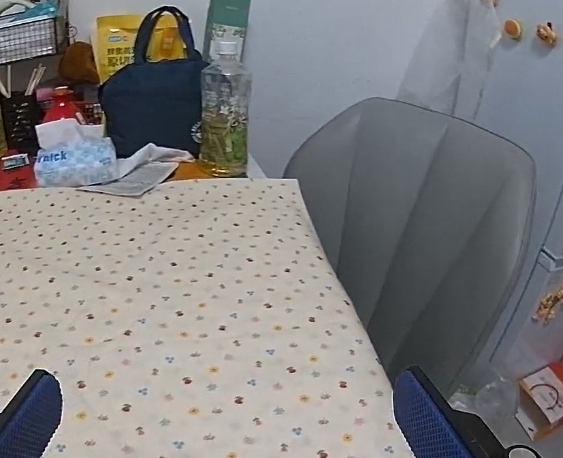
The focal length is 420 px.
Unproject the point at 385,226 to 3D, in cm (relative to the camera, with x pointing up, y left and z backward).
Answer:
(0.6, -18.8, -74.1)

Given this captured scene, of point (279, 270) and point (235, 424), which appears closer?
point (235, 424)

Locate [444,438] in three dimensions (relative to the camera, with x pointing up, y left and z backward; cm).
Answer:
(-4.6, -3.8, -8.1)

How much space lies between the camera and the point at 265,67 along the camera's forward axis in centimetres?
106.4

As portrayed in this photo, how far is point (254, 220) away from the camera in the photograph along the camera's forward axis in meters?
0.581

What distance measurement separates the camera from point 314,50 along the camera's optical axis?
1.076 m

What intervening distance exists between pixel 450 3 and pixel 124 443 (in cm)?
132.5

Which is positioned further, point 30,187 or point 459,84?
point 459,84

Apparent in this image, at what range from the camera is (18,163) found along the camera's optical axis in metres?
0.709

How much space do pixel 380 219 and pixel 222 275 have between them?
15.09 inches

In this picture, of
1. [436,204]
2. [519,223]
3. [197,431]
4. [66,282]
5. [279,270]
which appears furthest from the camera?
[436,204]

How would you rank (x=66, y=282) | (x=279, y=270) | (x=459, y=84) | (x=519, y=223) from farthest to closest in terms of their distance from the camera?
(x=459, y=84) > (x=519, y=223) > (x=279, y=270) > (x=66, y=282)

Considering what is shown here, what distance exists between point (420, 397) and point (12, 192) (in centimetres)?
66.9

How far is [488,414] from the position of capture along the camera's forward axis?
3.096 ft

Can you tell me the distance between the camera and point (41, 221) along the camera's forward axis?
519mm

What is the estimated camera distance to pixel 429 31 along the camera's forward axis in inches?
43.80

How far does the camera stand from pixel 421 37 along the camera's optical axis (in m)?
1.130

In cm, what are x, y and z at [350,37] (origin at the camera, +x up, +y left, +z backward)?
(53.7, -20.5, -108.4)

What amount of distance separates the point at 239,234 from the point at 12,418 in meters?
0.471

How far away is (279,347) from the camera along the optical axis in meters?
0.369

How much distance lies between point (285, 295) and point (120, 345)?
0.586ft

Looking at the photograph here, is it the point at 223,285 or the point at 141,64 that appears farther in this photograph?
the point at 141,64

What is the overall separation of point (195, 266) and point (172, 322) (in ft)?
0.318
